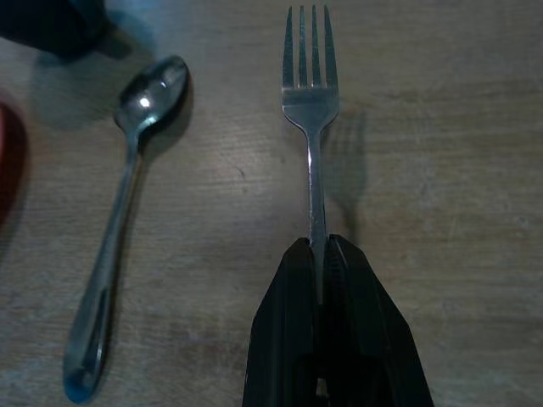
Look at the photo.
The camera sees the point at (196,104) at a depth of 6.9 inches.
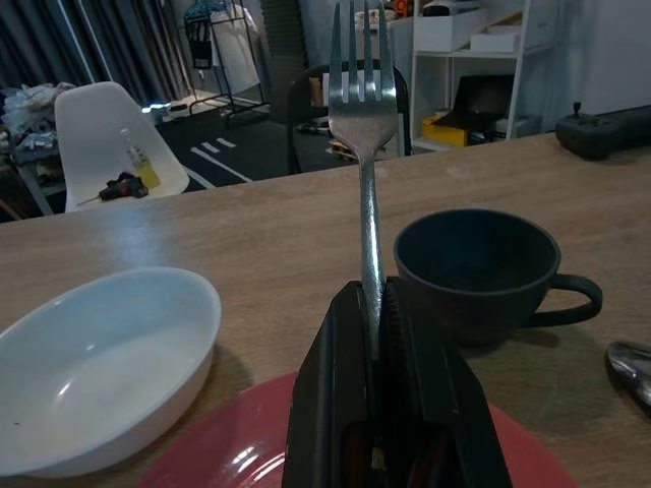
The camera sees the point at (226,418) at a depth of 8.3 inches.
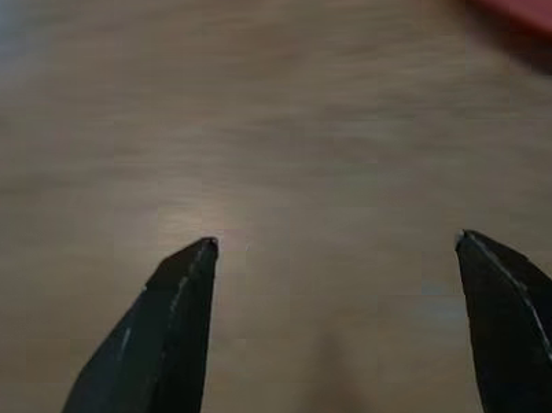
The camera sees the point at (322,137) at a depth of 8.4 inches.
